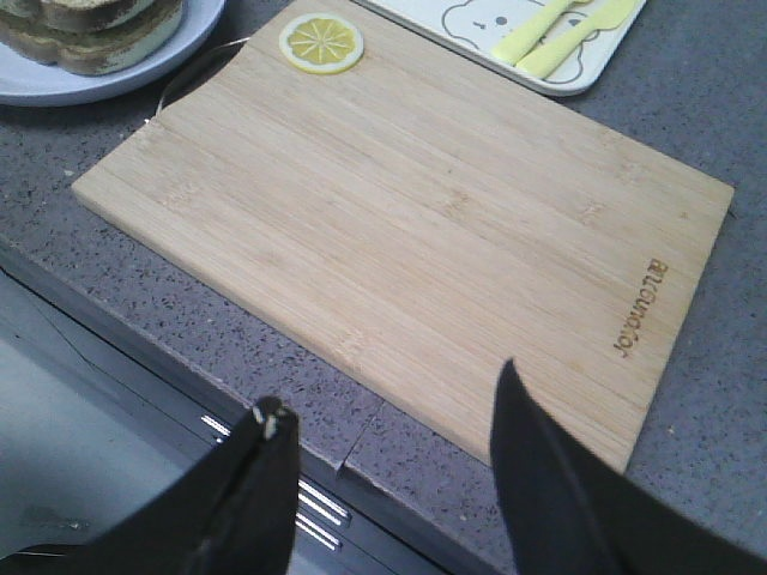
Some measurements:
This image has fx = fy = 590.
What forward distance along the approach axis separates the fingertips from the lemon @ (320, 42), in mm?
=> About 339mm along the axis.
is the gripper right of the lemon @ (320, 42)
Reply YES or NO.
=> YES
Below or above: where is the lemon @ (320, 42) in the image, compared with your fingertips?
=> The lemon @ (320, 42) appears above the fingertips in the image.
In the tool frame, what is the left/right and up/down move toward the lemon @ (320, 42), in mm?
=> Move the gripper 46mm left and 77mm up.
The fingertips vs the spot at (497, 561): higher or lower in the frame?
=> The fingertips are higher in the frame.
